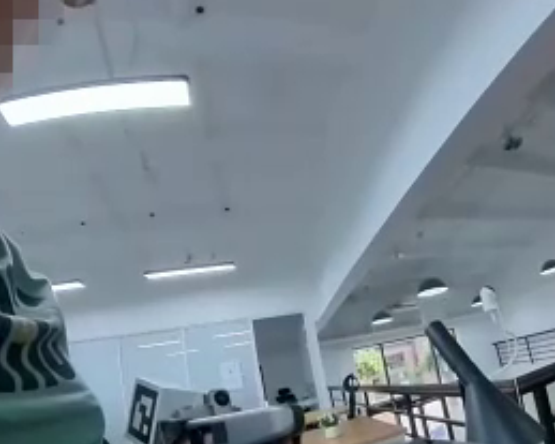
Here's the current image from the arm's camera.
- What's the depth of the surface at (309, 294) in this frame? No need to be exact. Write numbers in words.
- Nineteen feet
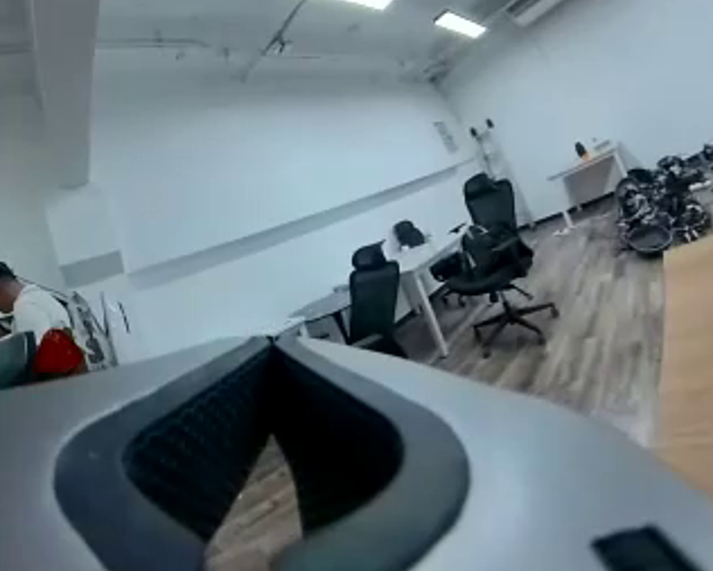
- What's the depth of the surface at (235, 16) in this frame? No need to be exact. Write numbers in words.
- Seven feet
